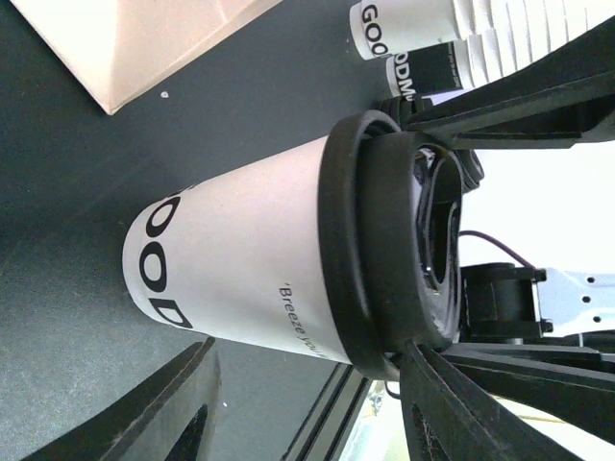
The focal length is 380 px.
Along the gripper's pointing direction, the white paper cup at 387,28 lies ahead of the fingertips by 39 centimeters.
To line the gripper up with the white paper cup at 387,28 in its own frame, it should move 8 centimeters to the right and 10 centimeters up.
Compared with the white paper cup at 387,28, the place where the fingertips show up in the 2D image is lower.
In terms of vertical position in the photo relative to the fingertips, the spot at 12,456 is further down.
